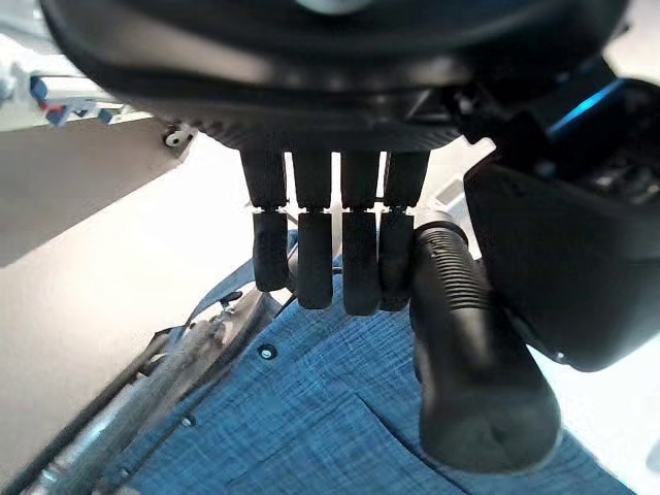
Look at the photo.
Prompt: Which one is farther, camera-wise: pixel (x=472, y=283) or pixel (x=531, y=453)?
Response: pixel (x=472, y=283)

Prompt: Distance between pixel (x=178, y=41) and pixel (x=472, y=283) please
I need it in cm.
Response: 7.9 centimeters

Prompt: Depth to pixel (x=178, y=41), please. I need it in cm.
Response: 4.7 centimeters

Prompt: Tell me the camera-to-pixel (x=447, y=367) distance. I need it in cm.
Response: 6.9 centimeters

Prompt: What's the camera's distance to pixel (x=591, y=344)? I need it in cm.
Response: 6.2 centimeters

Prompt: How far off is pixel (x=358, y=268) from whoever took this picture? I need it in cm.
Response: 10.5 centimeters

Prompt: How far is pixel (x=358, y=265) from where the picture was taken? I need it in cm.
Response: 10.5 centimeters

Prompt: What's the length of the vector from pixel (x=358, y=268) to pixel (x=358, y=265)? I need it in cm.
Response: 0.1 centimeters

